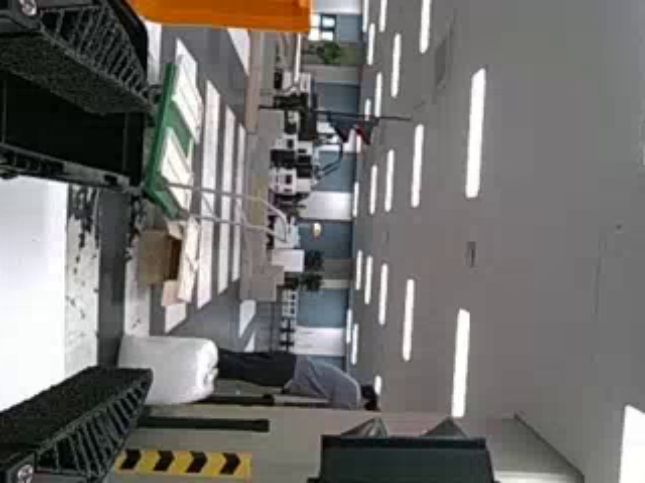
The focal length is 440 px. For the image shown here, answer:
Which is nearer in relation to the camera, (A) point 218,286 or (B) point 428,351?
(A) point 218,286

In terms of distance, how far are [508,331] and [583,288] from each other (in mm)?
1050

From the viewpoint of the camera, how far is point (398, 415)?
3.075m

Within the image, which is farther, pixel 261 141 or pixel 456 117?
pixel 261 141

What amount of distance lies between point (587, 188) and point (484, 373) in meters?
2.035

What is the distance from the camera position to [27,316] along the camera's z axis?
0.514m

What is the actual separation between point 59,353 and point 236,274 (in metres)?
6.074

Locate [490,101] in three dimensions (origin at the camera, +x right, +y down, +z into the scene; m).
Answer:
(1.637, -1.368, 4.258)

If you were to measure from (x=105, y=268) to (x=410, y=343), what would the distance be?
538.4 cm

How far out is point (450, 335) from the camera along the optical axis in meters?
4.987

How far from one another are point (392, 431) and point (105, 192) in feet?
7.436

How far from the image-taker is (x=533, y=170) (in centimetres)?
334.7

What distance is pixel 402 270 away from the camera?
25.452 ft

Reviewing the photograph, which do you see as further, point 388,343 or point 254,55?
point 388,343

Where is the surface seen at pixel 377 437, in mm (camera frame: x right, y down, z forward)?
(237, 845, 1880)

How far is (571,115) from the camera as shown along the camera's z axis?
2.873m

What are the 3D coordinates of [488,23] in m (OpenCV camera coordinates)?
(1.685, -2.224, 4.418)

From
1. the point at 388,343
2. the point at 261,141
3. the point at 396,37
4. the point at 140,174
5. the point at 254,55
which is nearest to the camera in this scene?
the point at 140,174

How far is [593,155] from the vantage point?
262.2 cm

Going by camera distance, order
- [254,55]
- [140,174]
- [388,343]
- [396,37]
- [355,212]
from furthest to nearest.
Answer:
[355,212] → [396,37] → [388,343] → [254,55] → [140,174]

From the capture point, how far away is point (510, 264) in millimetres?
3626

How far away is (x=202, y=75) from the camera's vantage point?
403.3cm

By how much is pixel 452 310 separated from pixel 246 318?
3.991 meters
